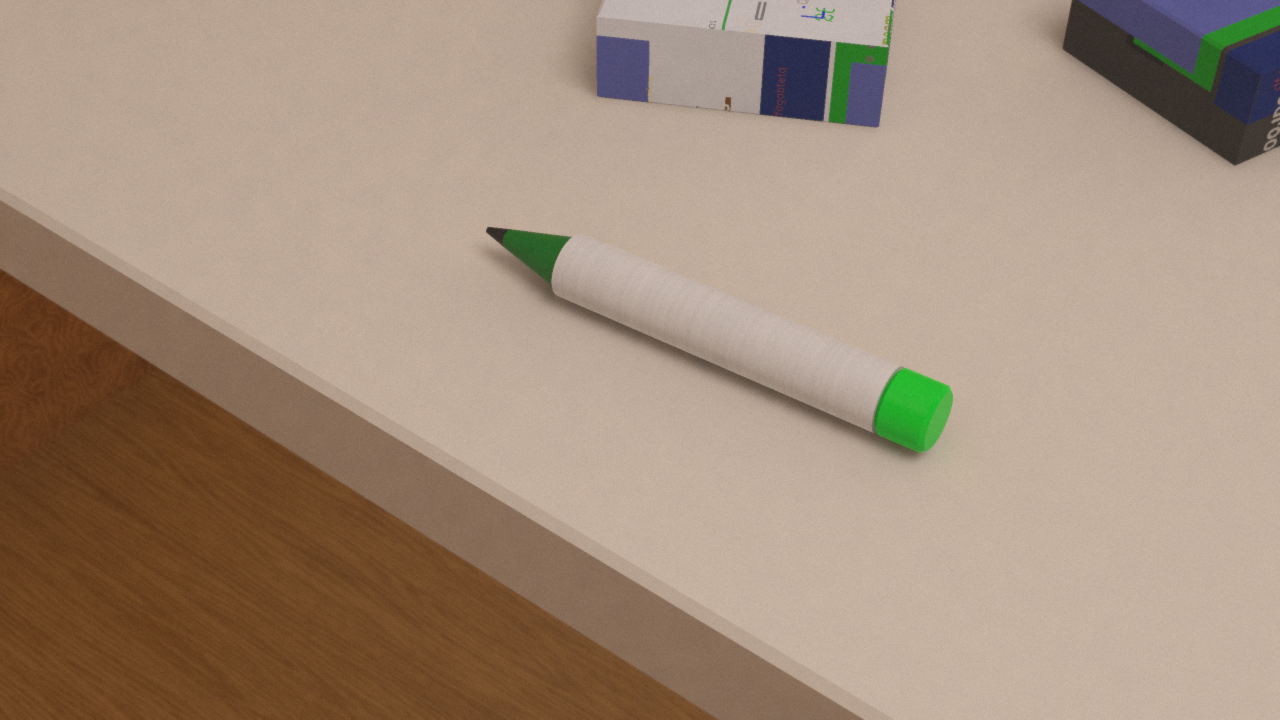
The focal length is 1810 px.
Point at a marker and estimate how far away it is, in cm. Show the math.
Position in the image: (738, 336)
Opposite edges: (702, 358), (729, 295)
Size in pixels = sqrt((729 - 702)**2 + (358 - 295)**2) = 69 px
Physical size ~ 1.5 cm
Depth = focal length * physical size / size in pixels = 1810 * 1.5 / 69 = 39.3 cm
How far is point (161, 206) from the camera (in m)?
0.435
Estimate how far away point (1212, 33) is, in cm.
44.6
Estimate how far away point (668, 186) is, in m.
0.443
